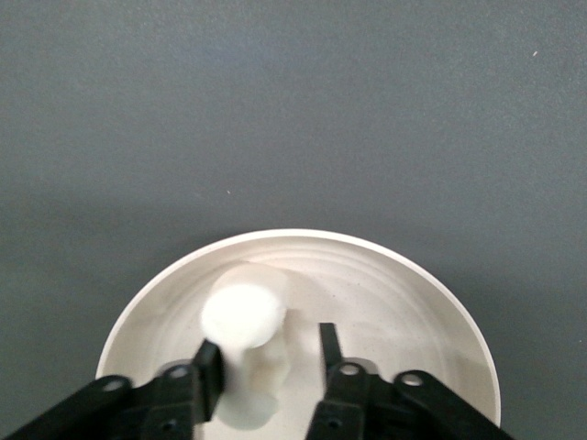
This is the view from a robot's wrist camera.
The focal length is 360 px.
[INFO] depth of the off-white bun at (x=243, y=316): 13.8cm
[INFO] true distance the off-white bun at (x=243, y=316) to the spot at pixel (x=411, y=241): 9.4cm
[INFO] the plate at (x=440, y=303) distance from the spot at pixel (x=257, y=179): 10.6cm
[INFO] the spot at pixel (x=302, y=133) depth estimate: 17.1cm
